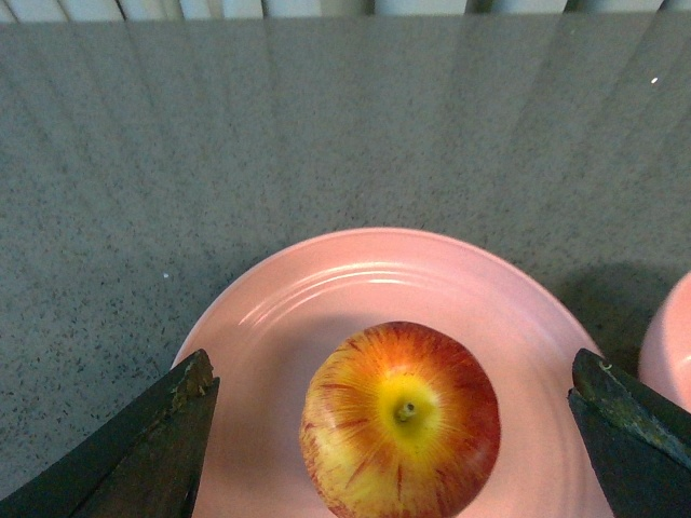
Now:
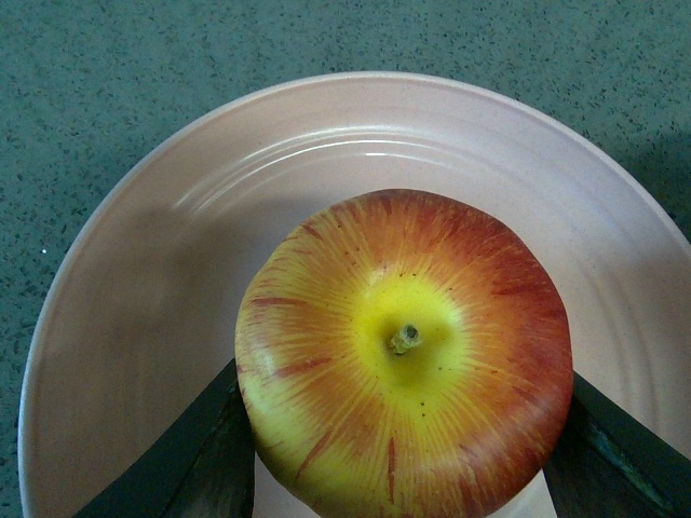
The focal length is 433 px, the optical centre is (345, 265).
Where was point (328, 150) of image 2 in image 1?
[351, 279]
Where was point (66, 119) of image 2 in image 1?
[165, 251]
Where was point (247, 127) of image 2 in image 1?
[298, 264]
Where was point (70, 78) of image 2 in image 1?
[168, 222]
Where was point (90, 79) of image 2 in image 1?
[182, 223]
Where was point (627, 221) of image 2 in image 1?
[557, 331]
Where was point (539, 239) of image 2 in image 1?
[499, 342]
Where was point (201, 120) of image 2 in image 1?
[268, 260]
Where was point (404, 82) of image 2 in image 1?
[403, 235]
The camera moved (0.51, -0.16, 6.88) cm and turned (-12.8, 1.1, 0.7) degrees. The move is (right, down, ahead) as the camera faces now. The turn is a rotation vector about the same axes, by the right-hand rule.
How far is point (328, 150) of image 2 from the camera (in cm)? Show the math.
In image 1: (351, 279)
Lens distortion: small
Corrected for the turn = (351, 279) rotated by (12.8, -1.1, -0.7) degrees = (342, 181)
Disparity in y = 181 − 150 = 31 px
Pixels from centre = 181 − 265 = -84 px
Depth = (focal length × move down − pixels from centre × move ahead) / disparity = (433 × (-0.16) − (-84) × 6.88) / 31 = (-69.28 − (-577.92)) / 31 = 508.64 / 31 = 16.4 cm
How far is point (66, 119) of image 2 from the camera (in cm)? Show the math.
In image 1: (165, 251)
Lens distortion: small
Corrected for the turn = (165, 251) rotated by (12.8, -1.1, -0.7) degrees = (148, 154)
Disparity in x = 148 − 66 = 82 px
Pixels from centre = 148 − 345 = -197 px
Depth = (focal length × move right − pixels from centre × move ahead) / disparity = (433 × 0.51 − (-197) × 6.88) / 82 = (220.83 − (-1355.36)) / 82 = 1576.19 / 82 = 19.2 cm
